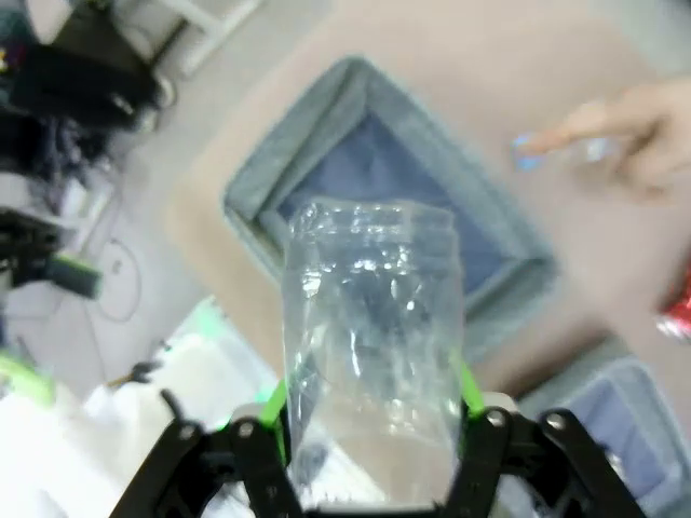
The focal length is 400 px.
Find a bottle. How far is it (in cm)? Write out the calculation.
Location: (373, 286)
Edges: (285, 352), (460, 352)
Apparent size = 460 - 285 = 175 px
True size ≈ 5.1 cm
Distance from the camera = focal length · true size / apparent size = 400 · 5.1 / 175 = 11.7 cm
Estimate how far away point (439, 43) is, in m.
0.387
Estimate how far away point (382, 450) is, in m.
0.099
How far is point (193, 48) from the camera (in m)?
1.423
